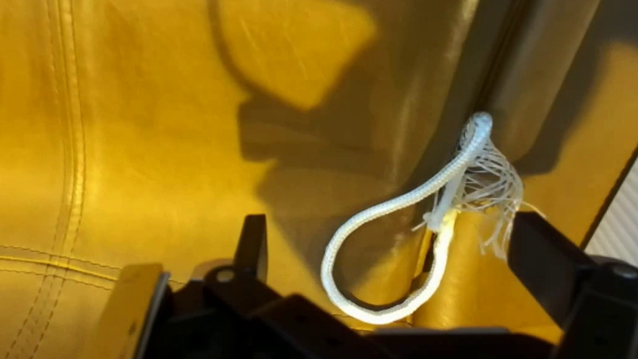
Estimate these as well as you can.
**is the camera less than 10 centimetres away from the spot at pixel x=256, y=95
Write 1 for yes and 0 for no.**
0

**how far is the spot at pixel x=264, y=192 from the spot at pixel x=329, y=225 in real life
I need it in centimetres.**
4.0

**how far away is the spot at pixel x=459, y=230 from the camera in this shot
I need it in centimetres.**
24.6

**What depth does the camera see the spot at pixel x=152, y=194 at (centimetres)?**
25.5

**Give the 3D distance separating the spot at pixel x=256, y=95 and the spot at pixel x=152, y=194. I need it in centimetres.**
8.6

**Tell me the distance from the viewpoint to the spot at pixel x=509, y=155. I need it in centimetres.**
22.6

